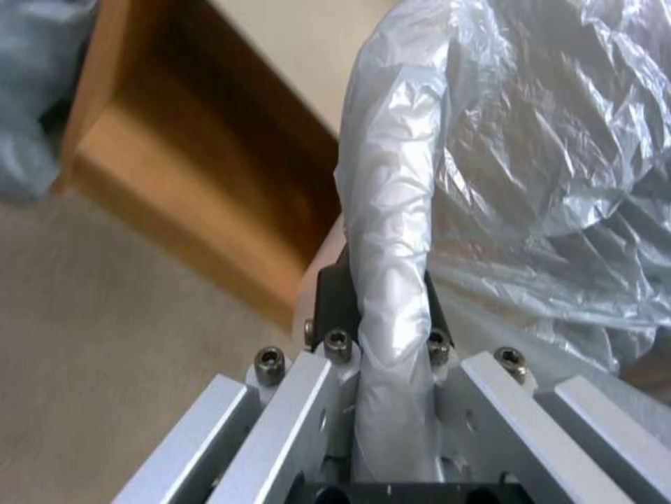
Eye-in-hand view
- Which is more close to camera, point column 189, row 379 or point column 29, row 180? Tell me briefly.
- point column 29, row 180
- How far away does point column 240, row 198 sit from the point where this was shot? Tell me briefly.
- That's 51.8 cm.
- Can you estimate how far point column 189, row 379 is from point column 254, row 286? Tell me briefly.
- About 12.4 cm apart.
